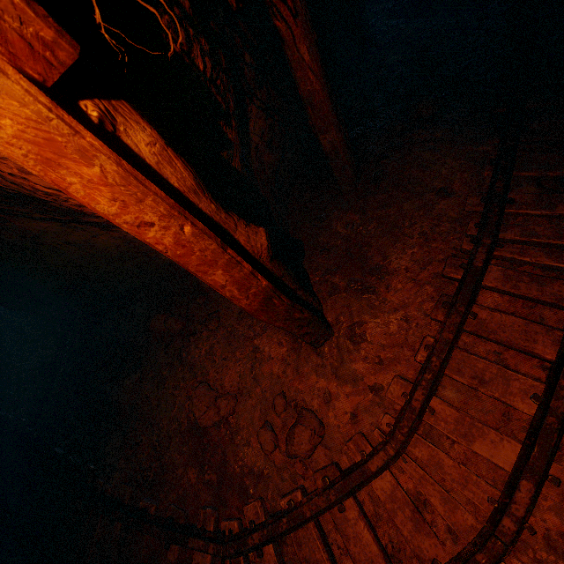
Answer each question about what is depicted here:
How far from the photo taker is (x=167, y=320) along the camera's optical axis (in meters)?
3.63

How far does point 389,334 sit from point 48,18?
8.92 feet

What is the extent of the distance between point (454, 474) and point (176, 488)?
8.65 feet

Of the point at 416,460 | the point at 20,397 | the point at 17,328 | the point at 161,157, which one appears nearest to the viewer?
the point at 161,157

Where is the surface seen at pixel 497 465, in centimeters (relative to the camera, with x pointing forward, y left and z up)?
(190, -145, -124)

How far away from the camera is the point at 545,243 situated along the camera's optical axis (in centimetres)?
231

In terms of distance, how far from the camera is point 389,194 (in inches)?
123

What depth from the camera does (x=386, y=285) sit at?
283 cm

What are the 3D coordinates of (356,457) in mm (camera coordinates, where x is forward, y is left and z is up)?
(2270, -599, -1415)

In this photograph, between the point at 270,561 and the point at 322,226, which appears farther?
the point at 322,226

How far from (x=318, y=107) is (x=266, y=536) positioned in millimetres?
3662

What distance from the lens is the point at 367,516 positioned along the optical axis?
217 cm

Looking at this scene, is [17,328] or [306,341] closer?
[306,341]

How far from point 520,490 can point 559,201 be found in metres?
2.22

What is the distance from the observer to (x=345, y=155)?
2996 millimetres

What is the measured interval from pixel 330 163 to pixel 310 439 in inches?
109

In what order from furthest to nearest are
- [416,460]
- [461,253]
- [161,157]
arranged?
[461,253] > [416,460] > [161,157]

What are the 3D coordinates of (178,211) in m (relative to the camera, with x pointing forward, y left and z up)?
(1.13, 0.41, 0.28)

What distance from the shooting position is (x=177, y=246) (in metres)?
1.23

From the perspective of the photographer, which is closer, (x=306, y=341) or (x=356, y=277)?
(x=306, y=341)

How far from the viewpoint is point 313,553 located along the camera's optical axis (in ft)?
7.04

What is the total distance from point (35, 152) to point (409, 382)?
2.61 metres

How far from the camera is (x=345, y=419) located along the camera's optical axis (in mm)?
2514
